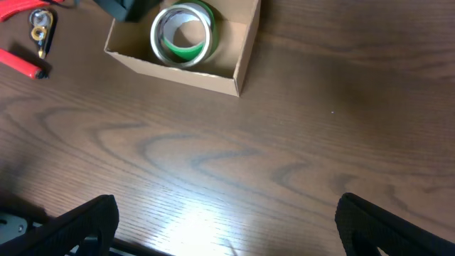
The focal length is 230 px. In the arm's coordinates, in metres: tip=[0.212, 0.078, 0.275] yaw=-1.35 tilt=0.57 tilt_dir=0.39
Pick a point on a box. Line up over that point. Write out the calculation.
Box: pixel (236, 13)
Where the gripper would land: (244, 171)
Gap right in the picture: about -0.012 m
Gap up in the picture: about 0.261 m
Picture right, in the arm's axes = (cos(yaw), sin(yaw)) = (cos(-1.35), sin(-1.35)) = (0.219, -0.976)
Picture up, in the arm's axes = (-sin(yaw), cos(yaw)) = (0.976, 0.219)
Move = gap right * picture right + gap up * picture up = -0.012 * (0.219, -0.976) + 0.261 * (0.976, 0.219) = (0.252, 0.069) m
Goal = tip + move = (0.212, 0.078) + (0.252, 0.069) = (0.464, 0.147) m
Distance to move = sqrt(0.252^2 + 0.069^2) = 0.261 m
Already lined up (within 0.02 m)? 0.261 >= 0.02, so no
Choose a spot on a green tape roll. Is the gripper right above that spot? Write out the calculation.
Green tape roll: pixel (187, 52)
Where the gripper would land: (244, 171)
Gap right in the picture: about -0.088 m
Gap up in the picture: about 0.186 m
Picture right, in the arm's axes = (cos(yaw), sin(yaw)) = (cos(-1.35), sin(-1.35)) = (0.219, -0.976)
Picture up, in the arm's axes = (-sin(yaw), cos(yaw)) = (0.976, 0.219)
Move = gap right * picture right + gap up * picture up = -0.088 * (0.219, -0.976) + 0.186 * (0.976, 0.219) = (0.162, 0.127) m
Goal = tip + move = (0.212, 0.078) + (0.162, 0.127) = (0.374, 0.205) m
Distance to move = sqrt(0.162^2 + 0.127^2) = 0.206 m
Lined up (within 0.02 m)? 0.206 >= 0.02, so no
